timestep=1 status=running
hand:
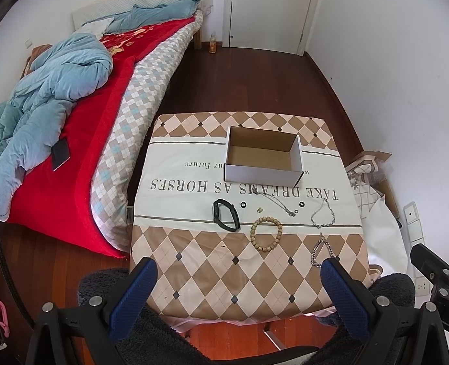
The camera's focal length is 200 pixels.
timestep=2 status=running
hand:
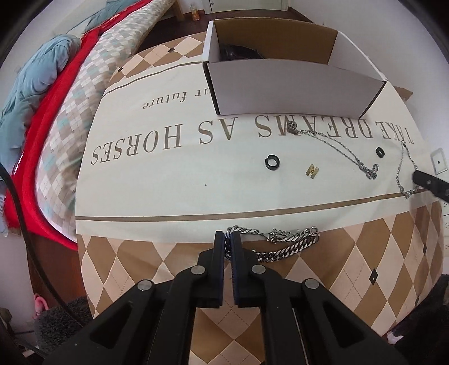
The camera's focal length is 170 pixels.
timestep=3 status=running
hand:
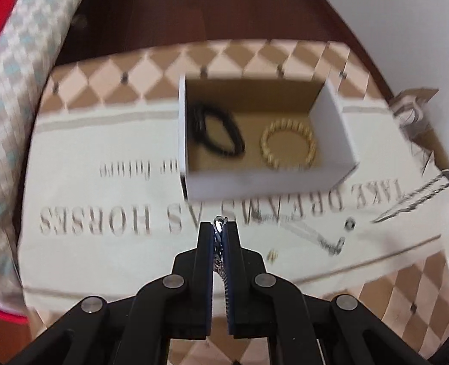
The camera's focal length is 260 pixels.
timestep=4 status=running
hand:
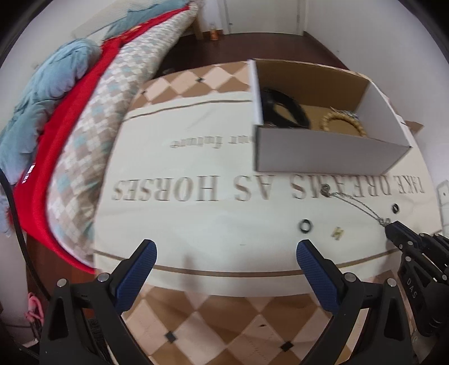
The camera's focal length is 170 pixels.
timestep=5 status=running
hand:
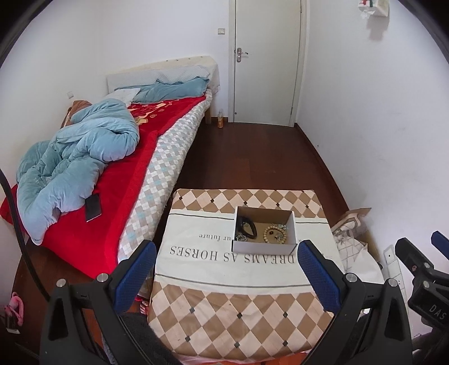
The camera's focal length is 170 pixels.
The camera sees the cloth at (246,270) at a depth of 17.5 in.
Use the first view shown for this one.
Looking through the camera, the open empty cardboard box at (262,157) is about 20.7 in away.
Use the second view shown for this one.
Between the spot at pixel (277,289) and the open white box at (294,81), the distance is 6.1 in.
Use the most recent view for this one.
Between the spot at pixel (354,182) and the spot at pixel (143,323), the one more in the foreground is the spot at pixel (143,323).
